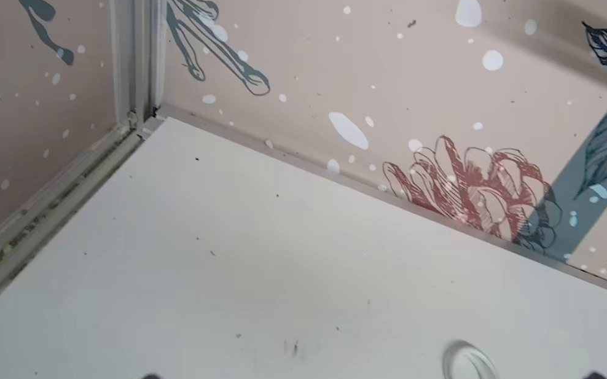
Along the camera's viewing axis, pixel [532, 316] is 47cm out.
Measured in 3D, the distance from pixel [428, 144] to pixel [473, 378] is 26cm.
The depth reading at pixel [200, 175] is 50cm.
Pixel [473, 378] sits 41cm from the camera.
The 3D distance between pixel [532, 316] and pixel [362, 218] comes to 23cm.
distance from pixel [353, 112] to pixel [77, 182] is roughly 33cm
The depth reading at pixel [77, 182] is 52cm.
